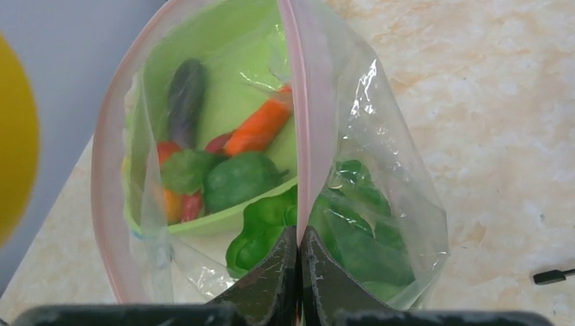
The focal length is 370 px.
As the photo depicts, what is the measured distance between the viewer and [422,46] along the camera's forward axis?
0.471 meters

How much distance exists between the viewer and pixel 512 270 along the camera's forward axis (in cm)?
31.1

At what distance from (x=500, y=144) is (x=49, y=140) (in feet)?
2.444

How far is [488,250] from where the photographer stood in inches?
12.89

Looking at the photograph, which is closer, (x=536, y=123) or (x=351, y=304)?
(x=351, y=304)

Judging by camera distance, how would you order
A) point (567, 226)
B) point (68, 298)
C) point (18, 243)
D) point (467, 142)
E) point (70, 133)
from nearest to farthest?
point (567, 226) < point (467, 142) < point (68, 298) < point (18, 243) < point (70, 133)

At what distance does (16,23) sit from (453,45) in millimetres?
695

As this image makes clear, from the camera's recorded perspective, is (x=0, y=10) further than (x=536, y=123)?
Yes

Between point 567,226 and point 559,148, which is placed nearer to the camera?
point 567,226

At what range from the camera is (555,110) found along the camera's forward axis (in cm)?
35.9

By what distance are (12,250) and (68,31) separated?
16.19 inches

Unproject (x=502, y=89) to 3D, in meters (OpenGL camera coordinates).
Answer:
(0.235, 0.080, -0.395)

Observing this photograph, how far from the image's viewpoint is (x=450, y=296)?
0.324 m

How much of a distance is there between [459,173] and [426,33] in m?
0.206

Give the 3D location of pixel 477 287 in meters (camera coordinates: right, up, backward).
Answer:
(0.171, -0.112, -0.317)

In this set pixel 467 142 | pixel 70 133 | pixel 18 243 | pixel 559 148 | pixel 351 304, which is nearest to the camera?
pixel 351 304

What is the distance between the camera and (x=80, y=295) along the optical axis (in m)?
0.539

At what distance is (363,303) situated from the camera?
0.076 meters

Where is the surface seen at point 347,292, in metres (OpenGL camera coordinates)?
(0.014, -0.030, -0.083)

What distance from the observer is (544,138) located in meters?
0.351

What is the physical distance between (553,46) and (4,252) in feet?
2.908

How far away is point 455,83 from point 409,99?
5.4 cm

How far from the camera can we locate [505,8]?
1.452 ft
